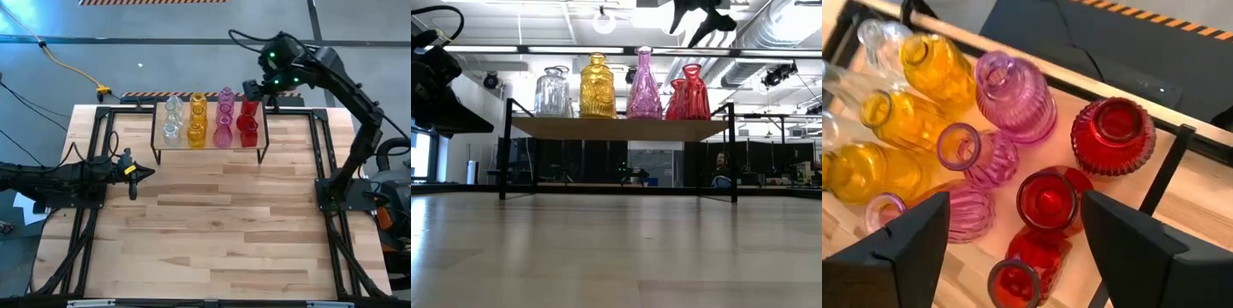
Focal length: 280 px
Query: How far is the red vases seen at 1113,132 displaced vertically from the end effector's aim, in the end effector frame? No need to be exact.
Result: 9 mm up
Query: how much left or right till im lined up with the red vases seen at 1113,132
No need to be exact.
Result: 65 mm to the right
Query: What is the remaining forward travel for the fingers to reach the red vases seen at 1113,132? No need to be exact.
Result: 68 mm
